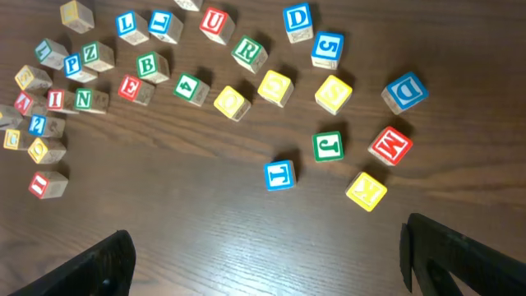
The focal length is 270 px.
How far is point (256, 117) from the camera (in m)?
0.341
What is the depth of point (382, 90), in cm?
30.5
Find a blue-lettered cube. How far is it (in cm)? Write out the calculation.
Location: (404, 93)
Edges: (396, 80), (412, 105)
Span in pixels = √((412 − 396)² + (105 − 80)²) = 30 px
Actual span ≈ 3.0 cm
Depth = focal length × actual span / span in pixels = 270 × 3.0 / 30 = 27.0 cm
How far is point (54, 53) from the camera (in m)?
0.402
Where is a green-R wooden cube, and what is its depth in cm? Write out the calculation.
Location: (192, 90)
Edges: (177, 82), (205, 96)
Span in pixels = √((205 − 177)² + (96 − 82)²) = 31 px
Actual span ≈ 3.9 cm
Depth = focal length × actual span / span in pixels = 270 × 3.9 / 31 = 34.0 cm
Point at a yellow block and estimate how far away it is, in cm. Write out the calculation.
Location: (334, 91)
Edges: (325, 104), (342, 81)
Span in pixels = √((342 − 325)² + (104 − 81)²) = 29 px
Actual span ≈ 3.1 cm
Depth = focal length × actual span / span in pixels = 270 × 3.1 / 29 = 28.9 cm
